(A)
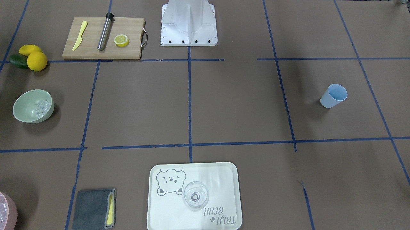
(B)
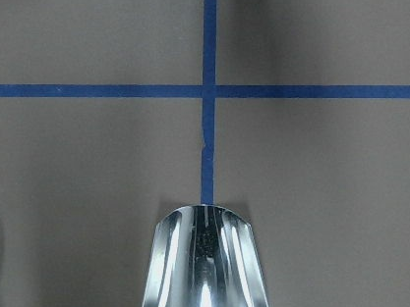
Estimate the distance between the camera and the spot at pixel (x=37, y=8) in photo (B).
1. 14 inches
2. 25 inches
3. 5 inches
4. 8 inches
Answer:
1. 14 inches
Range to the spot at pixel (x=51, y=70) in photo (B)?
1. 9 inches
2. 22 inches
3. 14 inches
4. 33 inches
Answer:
3. 14 inches
